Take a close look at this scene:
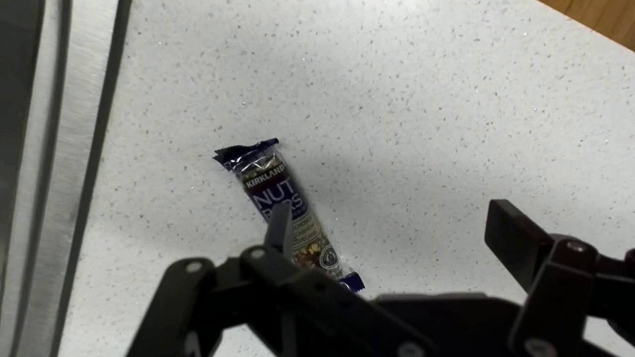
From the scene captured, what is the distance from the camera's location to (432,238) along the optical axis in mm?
321

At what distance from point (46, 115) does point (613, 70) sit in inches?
16.53

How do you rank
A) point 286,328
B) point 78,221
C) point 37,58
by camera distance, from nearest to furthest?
1. point 286,328
2. point 37,58
3. point 78,221

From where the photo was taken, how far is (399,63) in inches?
10.35

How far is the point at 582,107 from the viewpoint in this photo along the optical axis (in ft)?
0.95

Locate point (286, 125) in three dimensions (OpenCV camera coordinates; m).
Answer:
(-0.025, -0.037, 0.270)

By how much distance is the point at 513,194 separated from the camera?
313 millimetres

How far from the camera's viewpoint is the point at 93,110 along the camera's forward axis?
0.814 ft

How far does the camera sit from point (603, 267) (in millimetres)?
111

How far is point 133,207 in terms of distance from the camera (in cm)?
28.0

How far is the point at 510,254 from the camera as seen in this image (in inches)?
5.47

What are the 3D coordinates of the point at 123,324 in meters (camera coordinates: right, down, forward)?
(-0.172, 0.131, 0.317)

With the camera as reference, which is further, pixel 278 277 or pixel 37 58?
pixel 37 58

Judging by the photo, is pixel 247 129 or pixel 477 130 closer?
pixel 247 129

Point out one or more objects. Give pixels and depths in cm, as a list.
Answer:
- desk (407,178): 29.7 cm

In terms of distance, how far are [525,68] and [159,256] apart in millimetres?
324

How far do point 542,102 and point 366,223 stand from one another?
0.557 ft

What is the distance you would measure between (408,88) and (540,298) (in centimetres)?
21.0
